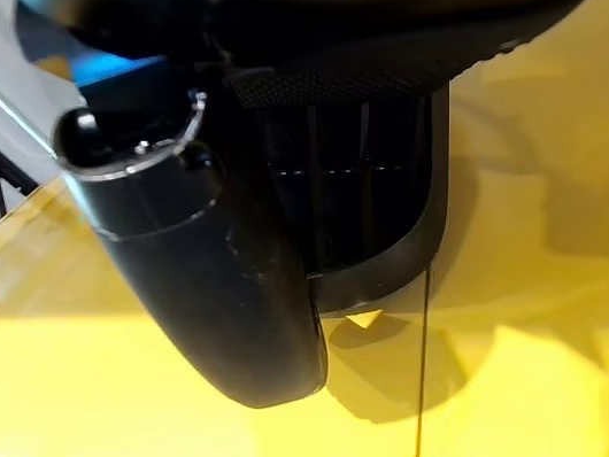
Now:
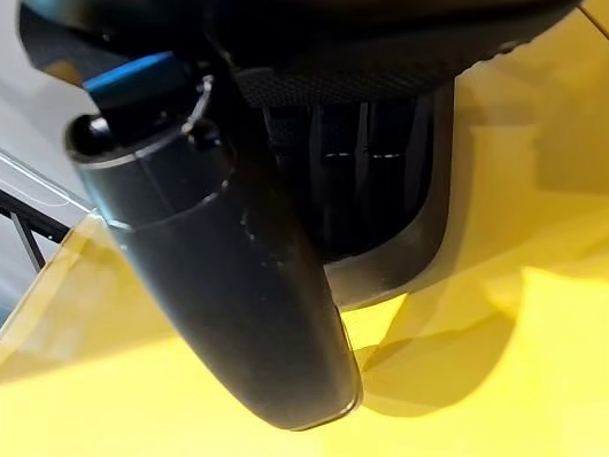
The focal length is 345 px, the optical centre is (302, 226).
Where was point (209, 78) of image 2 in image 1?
on the gripper
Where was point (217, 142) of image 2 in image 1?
on the gripper
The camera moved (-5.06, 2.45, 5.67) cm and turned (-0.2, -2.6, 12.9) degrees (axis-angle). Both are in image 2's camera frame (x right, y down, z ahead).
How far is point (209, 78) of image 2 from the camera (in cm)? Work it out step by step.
Match in image 1: it moves with the camera, so can't triangulate
Depth ≈ 5.6 cm
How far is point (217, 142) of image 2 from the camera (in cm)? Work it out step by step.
Match in image 1: it moves with the camera, so can't triangulate
Depth ≈ 5.3 cm
